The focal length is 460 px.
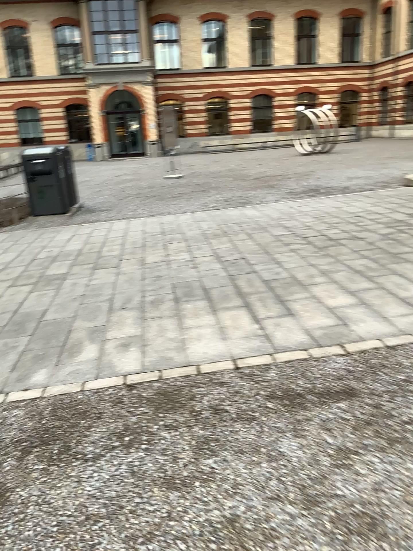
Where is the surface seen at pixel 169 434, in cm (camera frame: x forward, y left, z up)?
(232, 18, -84)

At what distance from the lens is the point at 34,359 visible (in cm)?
327

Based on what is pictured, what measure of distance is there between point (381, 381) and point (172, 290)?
7.44ft

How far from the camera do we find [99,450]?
2.26 metres

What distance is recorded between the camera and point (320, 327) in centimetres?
336

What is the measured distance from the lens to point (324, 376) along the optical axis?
8.95 ft

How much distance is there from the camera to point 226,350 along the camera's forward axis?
10.3ft

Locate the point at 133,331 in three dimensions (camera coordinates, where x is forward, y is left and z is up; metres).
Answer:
(3.59, 0.57, -0.49)

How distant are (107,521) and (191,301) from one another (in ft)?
7.86

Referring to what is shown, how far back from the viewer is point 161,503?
1.88 meters

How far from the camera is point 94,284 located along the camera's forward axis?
15.8 ft

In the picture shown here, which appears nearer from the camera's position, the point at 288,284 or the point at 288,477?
the point at 288,477

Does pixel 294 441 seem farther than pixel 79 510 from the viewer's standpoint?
Yes

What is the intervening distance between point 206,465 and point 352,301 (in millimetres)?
2159

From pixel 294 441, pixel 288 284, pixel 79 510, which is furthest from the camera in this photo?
pixel 288 284

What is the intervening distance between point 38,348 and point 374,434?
2.42 metres

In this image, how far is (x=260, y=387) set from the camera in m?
2.69

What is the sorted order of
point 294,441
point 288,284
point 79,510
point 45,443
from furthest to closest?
point 288,284 → point 45,443 → point 294,441 → point 79,510

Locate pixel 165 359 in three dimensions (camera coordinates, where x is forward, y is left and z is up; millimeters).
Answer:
(3104, 272, -612)

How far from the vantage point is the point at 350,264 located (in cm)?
465

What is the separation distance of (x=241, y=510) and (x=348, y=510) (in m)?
0.42

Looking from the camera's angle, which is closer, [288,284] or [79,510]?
[79,510]

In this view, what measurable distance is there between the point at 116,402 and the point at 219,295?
1740mm
